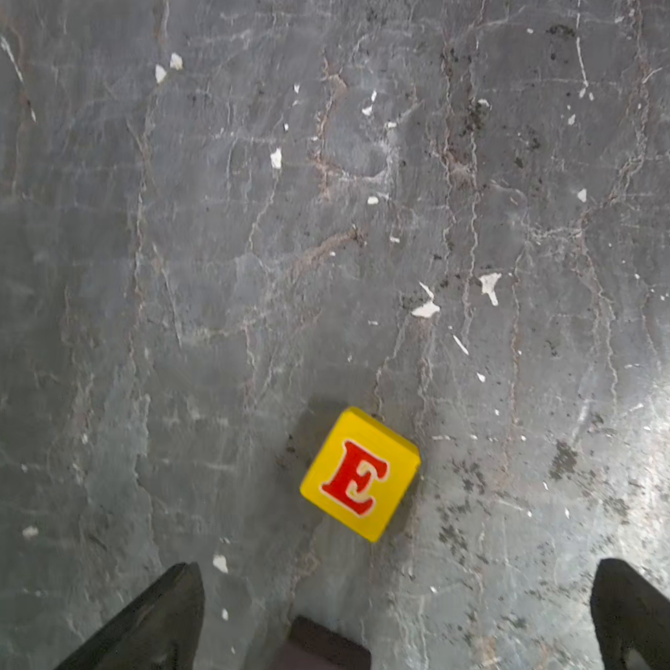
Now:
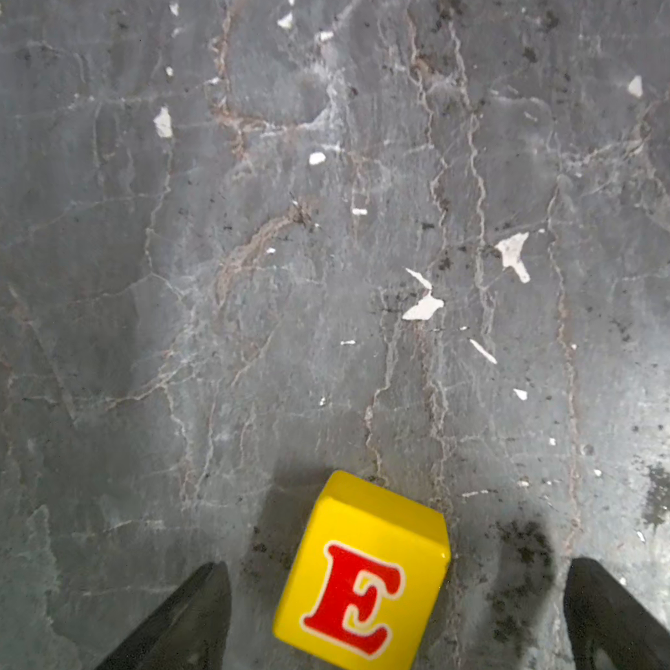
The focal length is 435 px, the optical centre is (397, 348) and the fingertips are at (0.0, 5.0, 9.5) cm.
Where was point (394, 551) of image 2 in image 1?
[385, 452]
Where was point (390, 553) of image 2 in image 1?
[382, 453]
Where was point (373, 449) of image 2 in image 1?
[378, 396]
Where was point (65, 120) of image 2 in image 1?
[211, 144]
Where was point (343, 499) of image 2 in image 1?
[358, 415]
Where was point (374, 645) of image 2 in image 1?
[363, 509]
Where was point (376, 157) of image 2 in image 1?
[411, 207]
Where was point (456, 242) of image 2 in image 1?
[454, 271]
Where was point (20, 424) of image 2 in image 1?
[142, 337]
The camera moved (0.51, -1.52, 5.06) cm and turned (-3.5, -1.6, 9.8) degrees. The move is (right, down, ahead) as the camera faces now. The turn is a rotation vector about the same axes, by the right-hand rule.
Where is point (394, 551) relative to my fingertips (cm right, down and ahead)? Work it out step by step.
Same point in image 1: (385, 452)
Lens distortion: small
With the camera's turn undone = (385, 452) rotated by (3.5, 1.6, -9.8) degrees = (413, 424)
Parallax in y = 424 - 551 = -127 px
Pixels from centre = 424 - 348 = 76 px
Depth = (focal length * move down - pixels from centre * move ahead) / parallax = (435 * (-1.52) - 76 * 5.06) / (-127) = (-661.2 - 384.56) / (-127) = -1045.76 / (-127) = 8.2 cm
Right of the camera ~ -0.1 cm
Down from the camera ~ 3.6 cm
Offset = (right, down, depth) - fingertips = (-0.1, 3.6, 8.2) - (0.0, 5.0, 9.5) = (-0.1, -1.4, -1.3) cm
If I closed now, would that point be between the fingertips? no
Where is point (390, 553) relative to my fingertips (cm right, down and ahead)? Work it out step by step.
Same point in image 1: (382, 453)
Lens distortion: small
With the camera's turn undone = (382, 453) rotated by (3.5, 1.6, -9.8) degrees = (410, 425)
Parallax in y = 425 - 553 = -128 px
Pixels from centre = 425 - 348 = 77 px
Depth = (focal length * move down - pixels from centre * move ahead) / parallax = (435 * (-1.52) - 77 * 5.06) / (-128) = (-661.2 - 389.62) / (-128) = -1050.82 / (-128) = 8.2 cm
Right of the camera ~ -0.1 cm
Down from the camera ~ 3.6 cm
Offset = (right, down, depth) - fingertips = (-0.1, 3.6, 8.2) - (0.0, 5.0, 9.5) = (-0.1, -1.4, -1.3) cm
If I closed now, would that point be between the fingertips? no
